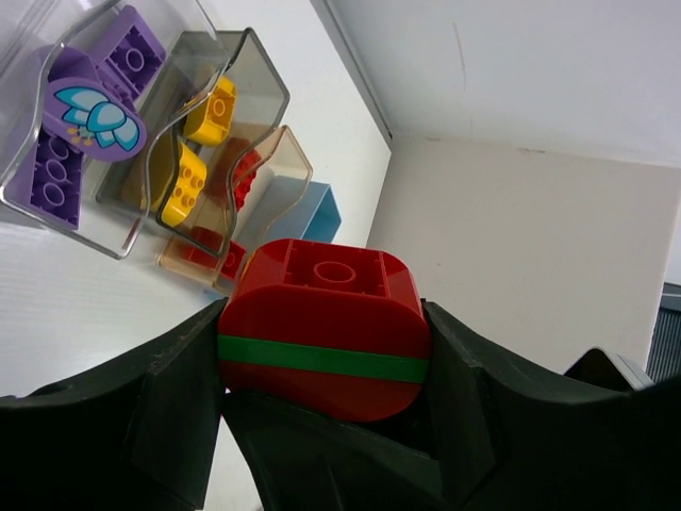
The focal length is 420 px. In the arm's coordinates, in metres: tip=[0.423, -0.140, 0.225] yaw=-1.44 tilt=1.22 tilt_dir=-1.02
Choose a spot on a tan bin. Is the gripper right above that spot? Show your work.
Tan bin: at (293, 160)
Where the gripper would land: left of the picture
Error right in the picture ≈ 0.262 m
Error up in the picture ≈ -0.023 m
Picture right, in the arm's axes = (cos(yaw), sin(yaw)) = (cos(-1.44), sin(-1.44)) = (0.130, -0.991)
Picture up, in the arm's axes = (-sin(yaw), cos(yaw)) = (0.991, 0.130)
Move = error right × picture right + error up × picture up = 0.262 × (0.130, -0.991) + (-0.023) × (0.991, 0.130) = (0.011, -0.263) m
Goal = tip + move = (0.423, -0.140) + (0.011, -0.263) = (0.434, -0.403) m
Length of the move = √(0.011² + (-0.263)²) = 0.263 m
Lined up (within 0.02 m)? 0.263 ≥ 0.02, so no
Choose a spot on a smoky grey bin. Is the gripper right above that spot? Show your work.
Smoky grey bin: at (261, 80)
Where the gripper would land: left of the picture
Error right in the picture ≈ 0.220 m
Error up in the picture ≈ 0.056 m
Picture right, in the arm's axes = (cos(yaw), sin(yaw)) = (cos(-1.44), sin(-1.44)) = (0.130, -0.991)
Picture up, in the arm's axes = (-sin(yaw), cos(yaw)) = (0.991, 0.130)
Move = error right × picture right + error up × picture up = 0.220 × (0.130, -0.991) + 0.056 × (0.991, 0.130) = (0.084, -0.211) m
Goal = tip + move = (0.423, -0.140) + (0.084, -0.211) = (0.507, -0.351) m
Length of the move = √(0.084² + (-0.211)²) = 0.227 m
Lined up (within 0.02 m)? 0.227 ≥ 0.02, so no
